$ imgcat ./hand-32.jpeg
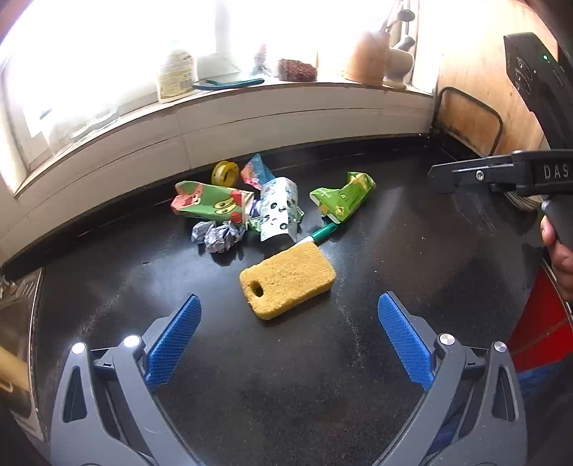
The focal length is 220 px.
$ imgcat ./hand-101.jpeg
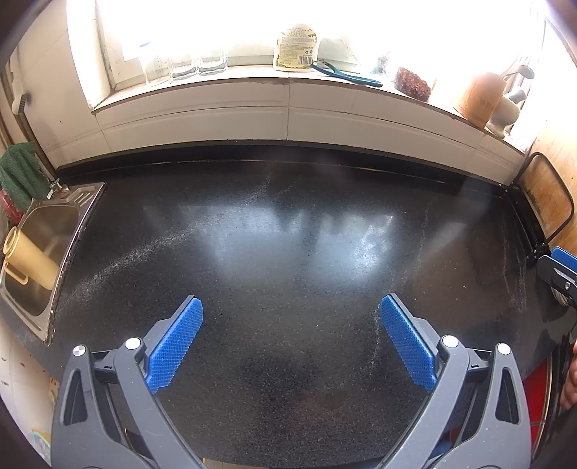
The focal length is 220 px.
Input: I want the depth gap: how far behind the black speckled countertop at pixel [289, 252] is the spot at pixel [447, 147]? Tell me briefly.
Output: Just about 5.7 cm.
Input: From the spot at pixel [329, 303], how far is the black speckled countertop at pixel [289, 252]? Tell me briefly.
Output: Somewhere around 9.4 cm.
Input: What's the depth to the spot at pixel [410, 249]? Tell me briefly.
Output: Close to 33.6 cm.
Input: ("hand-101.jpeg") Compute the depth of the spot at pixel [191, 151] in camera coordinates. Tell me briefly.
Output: Roughly 41.2 cm from the viewpoint.
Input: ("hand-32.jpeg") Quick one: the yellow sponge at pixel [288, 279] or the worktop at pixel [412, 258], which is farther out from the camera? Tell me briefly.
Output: I think the worktop.
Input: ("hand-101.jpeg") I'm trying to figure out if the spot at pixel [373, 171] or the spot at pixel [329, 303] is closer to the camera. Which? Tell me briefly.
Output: The spot at pixel [329, 303], it seems.
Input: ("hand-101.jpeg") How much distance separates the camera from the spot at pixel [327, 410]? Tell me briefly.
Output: Maybe 20.4 cm.
